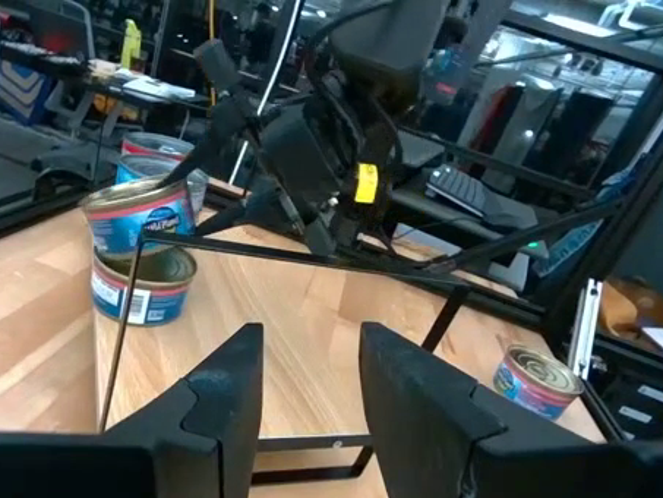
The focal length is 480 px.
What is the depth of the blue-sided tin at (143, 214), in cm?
35.5
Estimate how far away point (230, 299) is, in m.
0.47
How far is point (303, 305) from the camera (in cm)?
59.3
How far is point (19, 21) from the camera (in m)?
2.39
